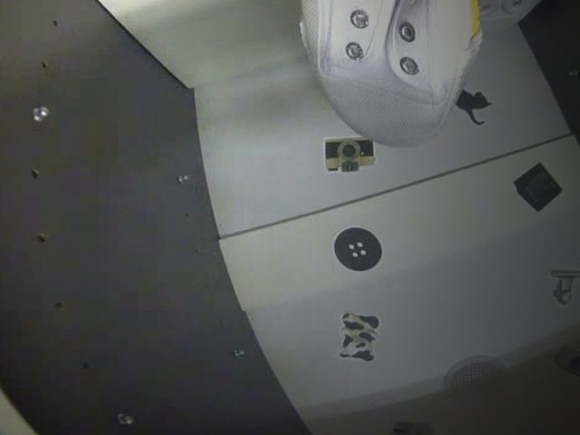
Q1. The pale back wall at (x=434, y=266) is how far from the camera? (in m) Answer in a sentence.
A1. In this image, the depth of the pale back wall at (x=434, y=266) is roughly 0.315 meters.

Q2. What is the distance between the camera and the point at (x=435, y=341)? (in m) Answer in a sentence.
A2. Along the camera's viewing axis, the point at (x=435, y=341) is 0.317 meters out.

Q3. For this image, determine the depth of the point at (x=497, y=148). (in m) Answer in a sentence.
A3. From the viewpoint of this photo, the point at (x=497, y=148) is 0.298 meters away.

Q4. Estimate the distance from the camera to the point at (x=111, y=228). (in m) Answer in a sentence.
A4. The z-distance from the camera to the point at (x=111, y=228) is 0.206 meters.

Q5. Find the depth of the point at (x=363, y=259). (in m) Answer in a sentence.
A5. In camera coordinates, the point at (x=363, y=259) has a depth of 0.326 meters.

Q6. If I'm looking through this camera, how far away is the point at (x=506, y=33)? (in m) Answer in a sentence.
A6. In camera coordinates, the point at (x=506, y=33) has a depth of 0.288 meters.

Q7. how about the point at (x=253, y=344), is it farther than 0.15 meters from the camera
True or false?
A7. True

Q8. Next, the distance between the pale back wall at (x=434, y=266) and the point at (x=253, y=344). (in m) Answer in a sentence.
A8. The pale back wall at (x=434, y=266) and the point at (x=253, y=344) sit about 0.175 meters from each other.

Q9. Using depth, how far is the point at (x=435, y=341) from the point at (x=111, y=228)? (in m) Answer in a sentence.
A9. The segment joining the point at (x=435, y=341) and the point at (x=111, y=228) has a length of 0.268 meters.

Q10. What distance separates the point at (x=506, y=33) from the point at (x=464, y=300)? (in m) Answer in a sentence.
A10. A straight line from the point at (x=506, y=33) to the point at (x=464, y=300) would be 0.288 meters long.

